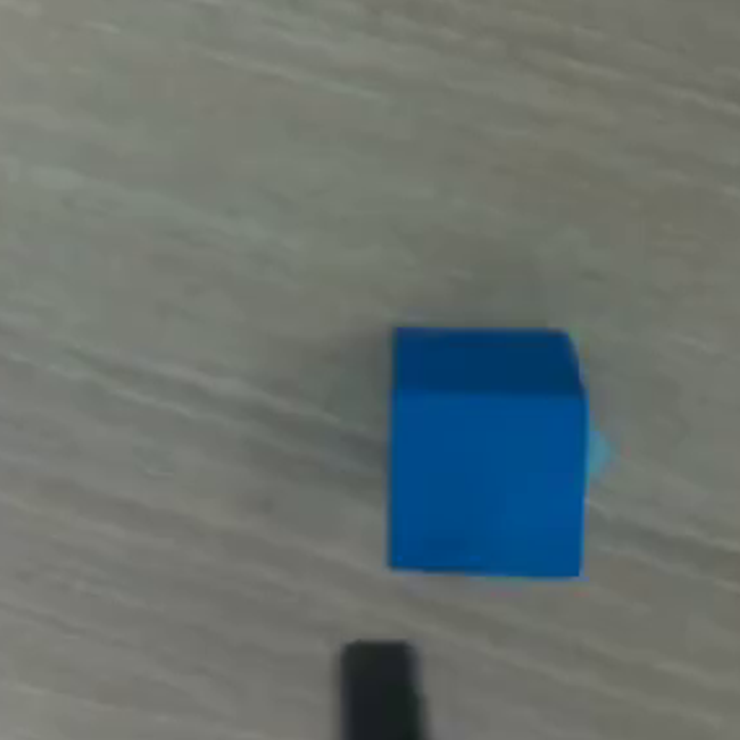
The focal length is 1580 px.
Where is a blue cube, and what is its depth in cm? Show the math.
Position in the image: (486, 401)
Edges: (486, 574), (491, 330)
Span in pixels = √((491 − 486)² + (574 − 330)²) = 244 px
Physical span ≈ 3.4 cm
Distance = focal length × physical span ÷ span in pixels = 1580 × 3.4 ÷ 244 = 22.0 cm
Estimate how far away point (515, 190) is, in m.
0.220
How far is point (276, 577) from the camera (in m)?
0.238
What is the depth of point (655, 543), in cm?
23.3
